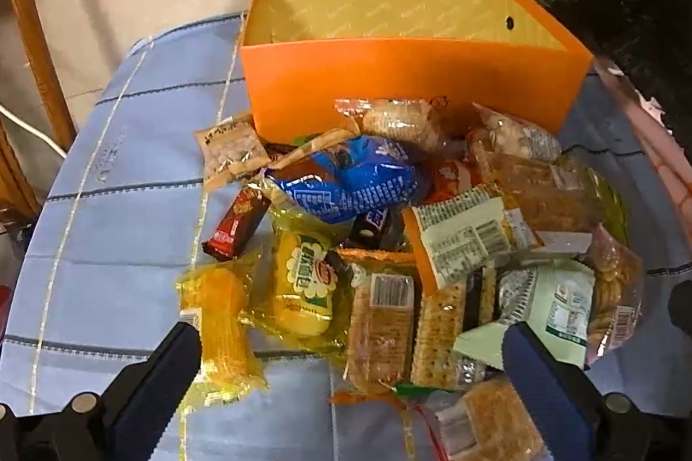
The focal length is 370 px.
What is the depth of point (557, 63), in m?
0.28
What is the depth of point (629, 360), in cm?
23.2
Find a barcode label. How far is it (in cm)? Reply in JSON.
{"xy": [390, 289], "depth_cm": 22.3}
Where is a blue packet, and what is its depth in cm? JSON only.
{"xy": [361, 174], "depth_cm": 22.5}
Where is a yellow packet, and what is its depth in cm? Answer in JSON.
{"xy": [212, 292], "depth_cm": 22.3}
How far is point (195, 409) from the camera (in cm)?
21.4
